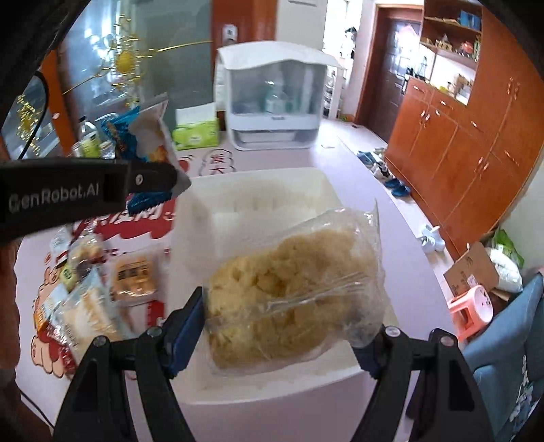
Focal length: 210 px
Is the spot at (261, 306) in excess of 6.7 inches from the lens?
=> No
how far away is the spot at (388, 126) from the camera in this shot
=> 87.6 inches or so.
Ranking the spot at (298, 191) and the spot at (134, 137) by distance from the camera, which comes out farther?
=> Looks like the spot at (298, 191).
Give an estimate of the distance between the spot at (276, 189) and the spot at (298, 191).
=> Around 1.7 inches.
How far into the scene is the spot at (276, 189), counting from the camera?
=> About 14.2 inches.
How far does the camera sit from the spot at (108, 284)?
=> It's 9.8 inches away.
Determine the distance from the spot at (399, 223) to the spot at (108, 284).
=> Roughly 22.5 inches in a straight line.
